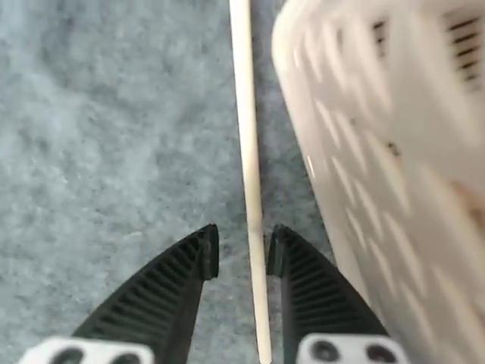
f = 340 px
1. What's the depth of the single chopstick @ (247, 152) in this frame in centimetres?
12.8 centimeters
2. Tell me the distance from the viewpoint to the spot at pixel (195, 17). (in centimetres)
10.7 centimeters
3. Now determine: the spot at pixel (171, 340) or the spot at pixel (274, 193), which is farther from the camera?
The spot at pixel (274, 193)
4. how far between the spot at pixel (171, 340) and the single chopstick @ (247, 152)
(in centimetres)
6.9 centimeters
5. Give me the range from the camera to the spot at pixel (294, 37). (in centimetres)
11.5 centimeters
